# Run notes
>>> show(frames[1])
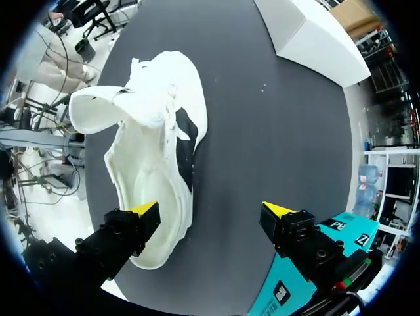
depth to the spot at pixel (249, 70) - 0.23 m
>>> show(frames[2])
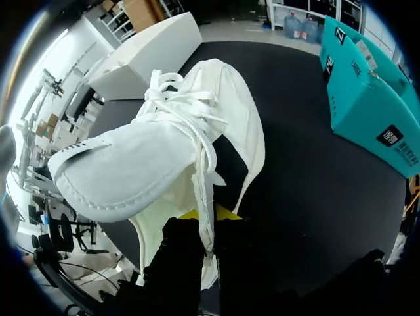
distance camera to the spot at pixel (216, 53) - 0.35 m
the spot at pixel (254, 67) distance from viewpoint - 0.28 m
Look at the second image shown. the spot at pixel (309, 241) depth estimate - 0.15 m
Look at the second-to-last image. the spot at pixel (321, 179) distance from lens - 0.24 m
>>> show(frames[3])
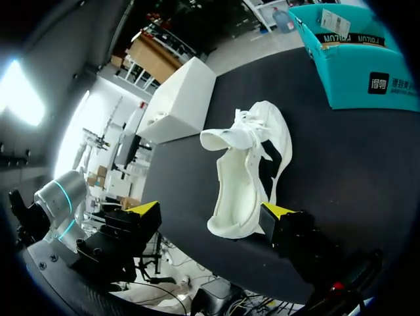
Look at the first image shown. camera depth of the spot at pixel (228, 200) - 0.22 m
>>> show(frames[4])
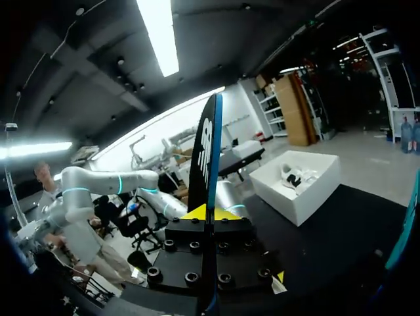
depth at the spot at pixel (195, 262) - 0.06 m
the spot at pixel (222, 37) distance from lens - 2.57 m
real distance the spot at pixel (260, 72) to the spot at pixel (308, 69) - 2.14 m
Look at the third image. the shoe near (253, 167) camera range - 0.20 m
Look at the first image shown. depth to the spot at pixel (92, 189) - 0.20 m
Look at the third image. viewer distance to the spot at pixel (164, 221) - 0.46 m
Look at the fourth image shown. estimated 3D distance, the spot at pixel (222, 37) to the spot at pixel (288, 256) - 3.97 m
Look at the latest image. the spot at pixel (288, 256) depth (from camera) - 0.30 m
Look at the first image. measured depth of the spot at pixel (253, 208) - 0.22 m
